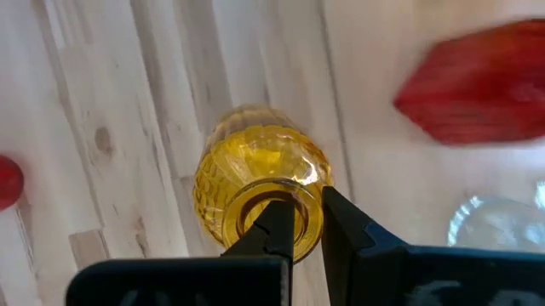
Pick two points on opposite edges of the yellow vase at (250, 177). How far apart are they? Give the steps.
Actual size ≈ 5.1 cm
Endpoints: (199, 167), (320, 192)
Size in the image = √((320 - 199)² + (192 - 167)²) = 124 px
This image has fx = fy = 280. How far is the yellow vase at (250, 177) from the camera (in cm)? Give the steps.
Depth = focal length · actual size / size in the image = 280 · 5.1 / 124 = 11.5 cm
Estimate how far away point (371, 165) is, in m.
0.189
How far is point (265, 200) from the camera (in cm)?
10.1
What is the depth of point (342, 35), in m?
0.178
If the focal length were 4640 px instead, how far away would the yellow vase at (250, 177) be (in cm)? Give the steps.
Depth = focal length · actual size / size in the image = 4640 · 5.1 / 124 = 190.8 cm
